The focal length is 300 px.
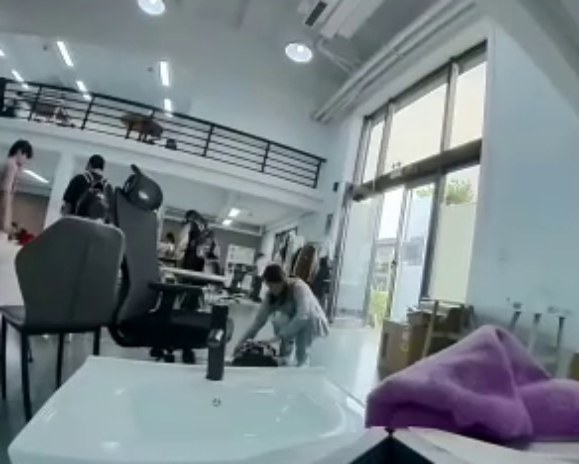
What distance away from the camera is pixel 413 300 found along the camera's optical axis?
366.2cm

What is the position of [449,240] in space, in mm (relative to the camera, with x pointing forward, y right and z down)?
(3348, 1944, 66)

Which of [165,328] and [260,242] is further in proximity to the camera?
[260,242]

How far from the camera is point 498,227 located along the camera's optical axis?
7.951 ft

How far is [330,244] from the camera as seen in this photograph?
544.6 centimetres

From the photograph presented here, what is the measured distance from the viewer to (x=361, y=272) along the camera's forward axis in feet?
15.86

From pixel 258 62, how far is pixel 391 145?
3.19 m

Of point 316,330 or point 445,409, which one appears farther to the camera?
point 316,330

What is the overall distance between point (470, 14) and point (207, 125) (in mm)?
4852

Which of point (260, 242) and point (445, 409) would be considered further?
point (260, 242)

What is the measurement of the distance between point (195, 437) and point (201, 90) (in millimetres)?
6458

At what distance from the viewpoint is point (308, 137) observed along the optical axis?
21.582 feet

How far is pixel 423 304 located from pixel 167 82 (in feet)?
19.42

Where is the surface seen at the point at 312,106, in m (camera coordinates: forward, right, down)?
(6.584, 0.401, -2.768)

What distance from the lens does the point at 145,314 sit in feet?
4.55

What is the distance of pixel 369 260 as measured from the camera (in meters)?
4.76

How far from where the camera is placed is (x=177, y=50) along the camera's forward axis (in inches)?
218.31

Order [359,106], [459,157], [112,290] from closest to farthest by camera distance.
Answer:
[112,290] → [459,157] → [359,106]

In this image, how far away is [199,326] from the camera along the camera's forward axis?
53.60 inches

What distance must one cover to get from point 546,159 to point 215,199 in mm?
5595

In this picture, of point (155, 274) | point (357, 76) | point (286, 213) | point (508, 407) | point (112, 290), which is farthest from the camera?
point (286, 213)

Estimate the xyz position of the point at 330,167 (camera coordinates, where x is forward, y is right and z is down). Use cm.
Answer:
(637.8, 81.6, -137.2)

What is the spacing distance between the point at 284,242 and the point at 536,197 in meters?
5.21
